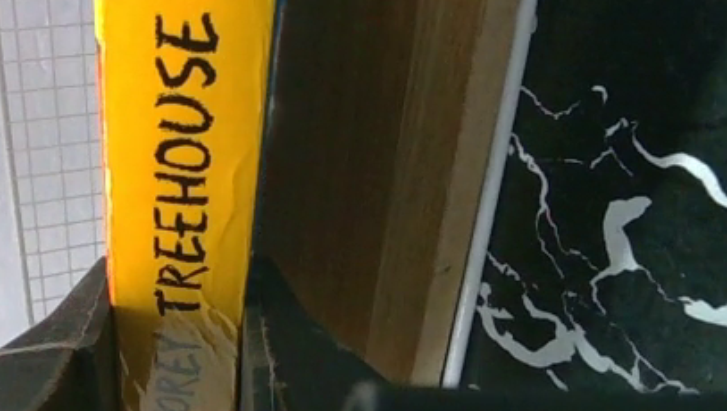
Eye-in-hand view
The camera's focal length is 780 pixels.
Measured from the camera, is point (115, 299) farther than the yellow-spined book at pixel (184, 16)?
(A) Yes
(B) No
A

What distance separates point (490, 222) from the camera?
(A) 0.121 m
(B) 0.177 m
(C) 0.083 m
B

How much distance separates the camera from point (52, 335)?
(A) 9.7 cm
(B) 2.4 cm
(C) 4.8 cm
A

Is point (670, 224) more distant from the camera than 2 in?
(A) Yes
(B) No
A

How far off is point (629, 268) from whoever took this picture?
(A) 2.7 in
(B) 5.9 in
B

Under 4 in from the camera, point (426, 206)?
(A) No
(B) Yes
A

